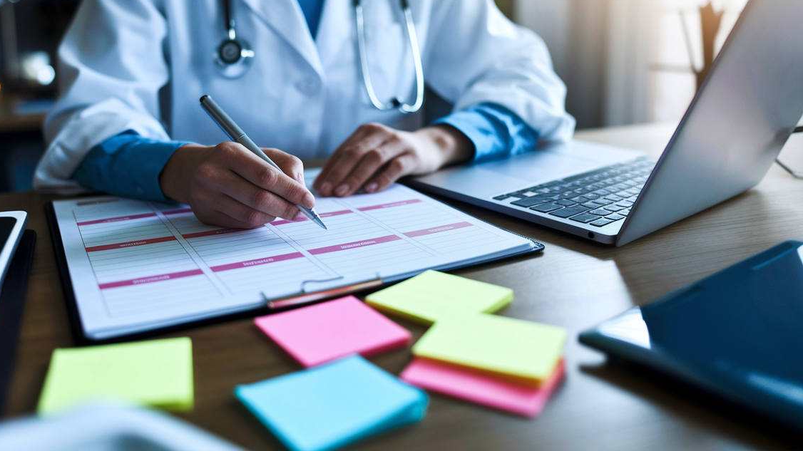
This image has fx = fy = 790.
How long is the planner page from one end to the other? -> 31.0 centimetres
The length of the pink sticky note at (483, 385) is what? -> 7.3 centimetres
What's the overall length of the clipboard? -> 28.6 centimetres
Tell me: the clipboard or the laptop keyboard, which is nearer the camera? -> the clipboard
